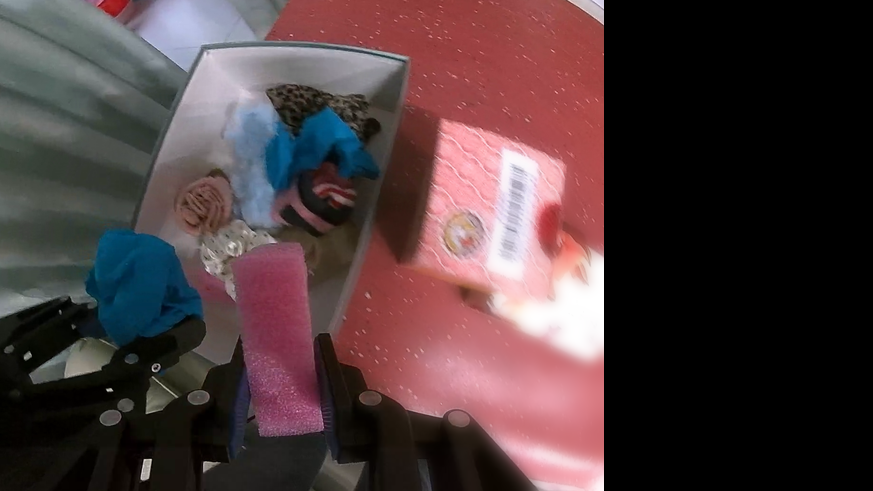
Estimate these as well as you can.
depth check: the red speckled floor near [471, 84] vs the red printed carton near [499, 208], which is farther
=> the red speckled floor
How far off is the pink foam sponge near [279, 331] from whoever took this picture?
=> Approximately 90 millimeters.
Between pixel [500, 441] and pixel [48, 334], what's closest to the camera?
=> Pixel [48, 334] is nearer the lens.
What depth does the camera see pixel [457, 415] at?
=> 64 millimeters or so.
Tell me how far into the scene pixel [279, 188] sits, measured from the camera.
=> Looks like 250 millimeters.
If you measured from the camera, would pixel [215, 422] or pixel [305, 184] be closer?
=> Pixel [215, 422] is in front.
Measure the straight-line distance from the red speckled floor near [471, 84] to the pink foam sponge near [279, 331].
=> About 332 millimeters, straight-line.
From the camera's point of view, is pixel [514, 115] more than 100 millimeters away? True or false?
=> True
